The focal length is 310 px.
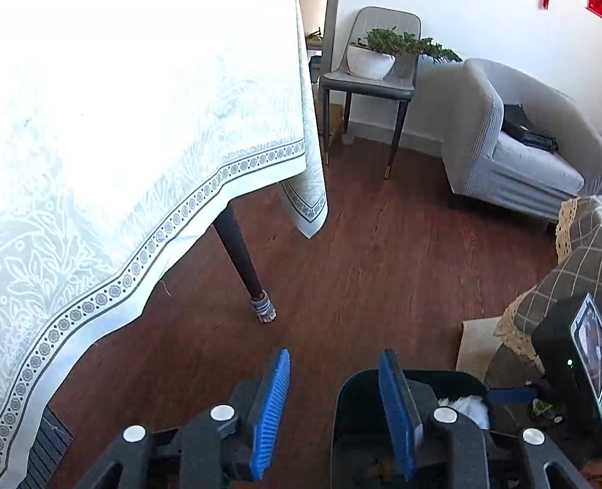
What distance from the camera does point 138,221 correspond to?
0.743 feet

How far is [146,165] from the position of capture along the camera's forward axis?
0.221 metres

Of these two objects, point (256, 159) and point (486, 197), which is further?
point (486, 197)

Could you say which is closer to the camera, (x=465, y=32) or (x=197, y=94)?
(x=197, y=94)

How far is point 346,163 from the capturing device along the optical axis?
4.847 feet

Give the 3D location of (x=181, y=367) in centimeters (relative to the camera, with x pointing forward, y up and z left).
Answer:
(65.4, -28.5, 29.5)

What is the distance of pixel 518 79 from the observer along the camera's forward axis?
3.623 ft

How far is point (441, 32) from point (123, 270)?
1734 mm

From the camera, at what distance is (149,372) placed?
0.636 m

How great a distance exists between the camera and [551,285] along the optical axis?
0.984 ft

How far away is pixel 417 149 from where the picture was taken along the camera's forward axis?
165.2 cm

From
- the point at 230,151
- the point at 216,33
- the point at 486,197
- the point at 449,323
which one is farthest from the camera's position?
the point at 486,197

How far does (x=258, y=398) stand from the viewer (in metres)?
0.084

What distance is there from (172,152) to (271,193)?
3.282ft

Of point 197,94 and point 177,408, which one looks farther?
point 177,408

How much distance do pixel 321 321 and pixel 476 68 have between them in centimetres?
120.9

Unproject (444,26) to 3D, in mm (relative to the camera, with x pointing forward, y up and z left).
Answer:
(1170, 1178, -693)

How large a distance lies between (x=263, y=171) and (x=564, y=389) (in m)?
0.387

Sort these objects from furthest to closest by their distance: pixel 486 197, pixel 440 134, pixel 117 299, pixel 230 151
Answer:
1. pixel 440 134
2. pixel 486 197
3. pixel 230 151
4. pixel 117 299

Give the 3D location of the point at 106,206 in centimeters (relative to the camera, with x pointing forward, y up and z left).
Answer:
(18.9, 3.1, 14.2)

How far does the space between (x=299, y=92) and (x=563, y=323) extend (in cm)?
38.9

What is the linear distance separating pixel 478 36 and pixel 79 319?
72.41 inches

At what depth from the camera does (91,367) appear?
62.5 centimetres
